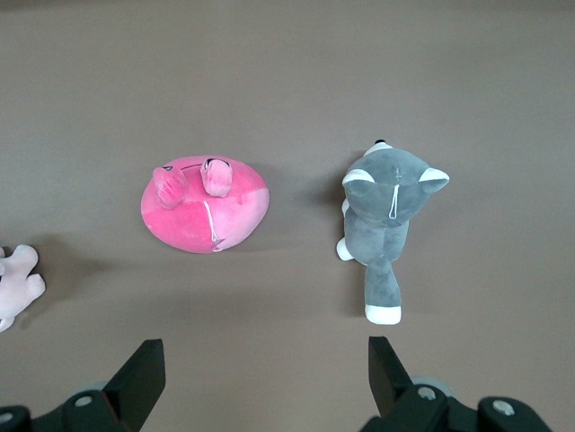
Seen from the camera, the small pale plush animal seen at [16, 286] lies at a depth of 55.8 centimeters.
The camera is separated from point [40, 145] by 60.2 centimeters.
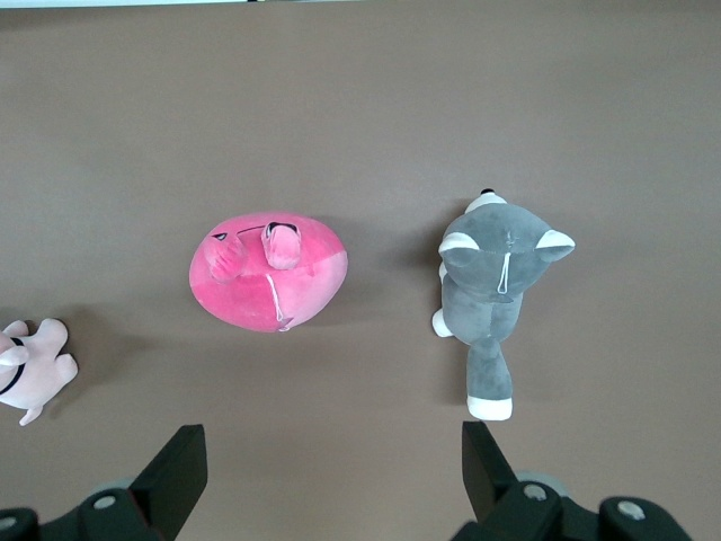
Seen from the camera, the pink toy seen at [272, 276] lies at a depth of 46.9 centimeters.
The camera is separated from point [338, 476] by 63.7 centimeters.
